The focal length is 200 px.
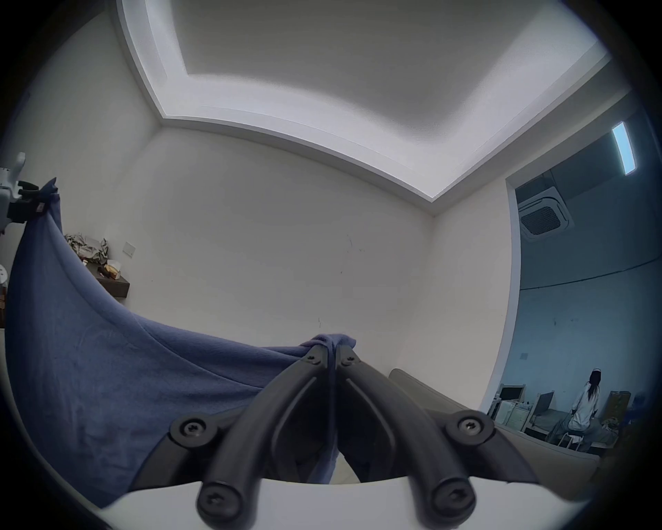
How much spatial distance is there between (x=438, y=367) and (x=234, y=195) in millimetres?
1877

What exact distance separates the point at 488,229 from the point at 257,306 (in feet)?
5.27

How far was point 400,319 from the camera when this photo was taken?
4.709ft

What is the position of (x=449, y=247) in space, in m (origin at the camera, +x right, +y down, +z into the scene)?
(0.901, -0.139, 1.311)

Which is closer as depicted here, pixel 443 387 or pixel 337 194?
pixel 443 387

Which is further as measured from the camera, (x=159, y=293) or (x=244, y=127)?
(x=244, y=127)

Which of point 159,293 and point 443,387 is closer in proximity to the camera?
point 443,387

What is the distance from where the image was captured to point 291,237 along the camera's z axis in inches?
55.30

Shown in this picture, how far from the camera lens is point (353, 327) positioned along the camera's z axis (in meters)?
1.37

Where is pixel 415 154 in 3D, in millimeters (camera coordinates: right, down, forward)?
(745, -975, 1438)

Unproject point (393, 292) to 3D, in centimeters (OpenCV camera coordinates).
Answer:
(48.7, 20.8, 146.5)

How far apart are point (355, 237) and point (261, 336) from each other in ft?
3.30

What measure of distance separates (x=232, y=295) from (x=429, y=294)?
56.56 inches

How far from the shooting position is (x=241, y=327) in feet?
4.05

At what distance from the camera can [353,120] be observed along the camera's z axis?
53.52 inches

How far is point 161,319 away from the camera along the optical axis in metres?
1.12

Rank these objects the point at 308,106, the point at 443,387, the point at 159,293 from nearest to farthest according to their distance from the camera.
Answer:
the point at 443,387, the point at 159,293, the point at 308,106

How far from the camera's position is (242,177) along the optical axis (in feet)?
4.66

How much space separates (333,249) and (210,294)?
3.156ft

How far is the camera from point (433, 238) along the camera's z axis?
157.3cm

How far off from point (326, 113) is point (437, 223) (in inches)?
54.48

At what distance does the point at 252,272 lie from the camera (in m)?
1.31

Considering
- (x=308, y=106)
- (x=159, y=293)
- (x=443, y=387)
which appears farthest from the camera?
(x=308, y=106)
